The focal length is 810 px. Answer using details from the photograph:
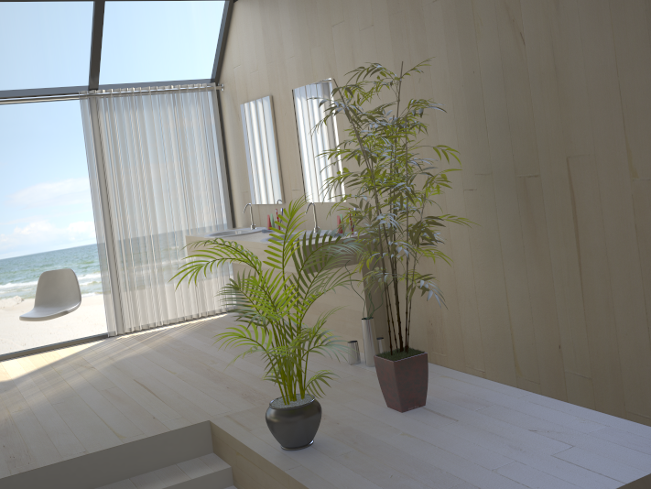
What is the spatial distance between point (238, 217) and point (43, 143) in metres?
10.3

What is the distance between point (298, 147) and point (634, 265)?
3.26 meters

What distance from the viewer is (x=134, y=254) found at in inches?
281

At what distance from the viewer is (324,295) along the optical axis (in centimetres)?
581

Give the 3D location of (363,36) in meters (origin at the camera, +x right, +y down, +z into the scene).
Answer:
(0.24, -1.32, 5.03)

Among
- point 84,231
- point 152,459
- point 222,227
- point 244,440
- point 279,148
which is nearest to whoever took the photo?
point 244,440

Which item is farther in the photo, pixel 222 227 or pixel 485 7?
pixel 222 227

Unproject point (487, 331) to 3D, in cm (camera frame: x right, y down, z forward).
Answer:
(87, 47, 438)

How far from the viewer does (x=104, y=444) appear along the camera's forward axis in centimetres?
427

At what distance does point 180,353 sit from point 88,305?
11.5 meters

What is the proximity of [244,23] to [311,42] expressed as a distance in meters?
1.25

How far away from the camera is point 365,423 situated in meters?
4.02

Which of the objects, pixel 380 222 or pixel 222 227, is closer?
pixel 380 222

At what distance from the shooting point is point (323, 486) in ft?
11.0

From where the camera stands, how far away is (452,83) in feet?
14.1

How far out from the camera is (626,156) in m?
3.30

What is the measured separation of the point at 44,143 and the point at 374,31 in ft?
42.7

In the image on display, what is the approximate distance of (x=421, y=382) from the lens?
4119 mm

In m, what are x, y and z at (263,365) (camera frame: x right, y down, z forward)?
(-0.40, 0.78, 5.45)

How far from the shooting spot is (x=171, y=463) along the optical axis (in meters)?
4.35

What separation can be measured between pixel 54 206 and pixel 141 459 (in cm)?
1327

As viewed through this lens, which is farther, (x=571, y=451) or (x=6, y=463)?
(x=6, y=463)

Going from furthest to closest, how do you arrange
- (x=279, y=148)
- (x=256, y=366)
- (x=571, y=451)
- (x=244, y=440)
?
(x=279, y=148) → (x=256, y=366) → (x=244, y=440) → (x=571, y=451)
